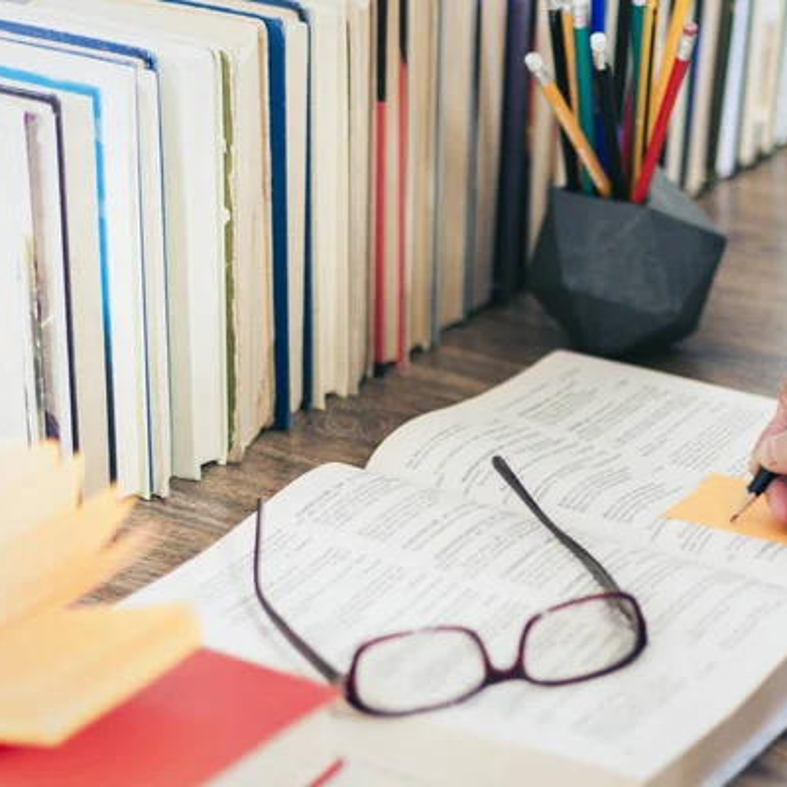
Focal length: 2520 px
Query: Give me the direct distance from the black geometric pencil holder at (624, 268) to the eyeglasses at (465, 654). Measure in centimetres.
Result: about 33.3cm
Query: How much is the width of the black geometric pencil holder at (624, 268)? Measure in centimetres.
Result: about 9.8cm
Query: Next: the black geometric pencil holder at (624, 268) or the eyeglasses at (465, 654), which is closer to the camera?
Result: the eyeglasses
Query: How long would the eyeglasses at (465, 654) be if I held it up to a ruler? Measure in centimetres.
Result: about 13.0cm
